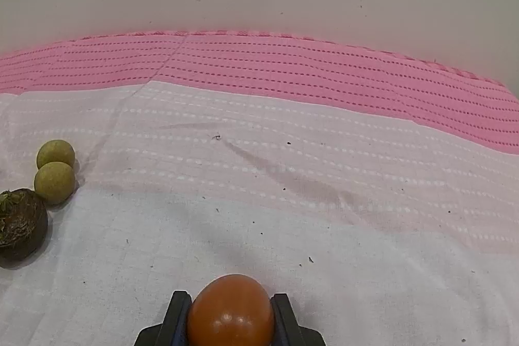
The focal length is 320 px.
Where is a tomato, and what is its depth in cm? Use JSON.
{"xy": [231, 320], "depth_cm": 9.5}
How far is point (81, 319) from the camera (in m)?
0.118
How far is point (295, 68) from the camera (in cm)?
26.6
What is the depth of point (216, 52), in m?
0.287
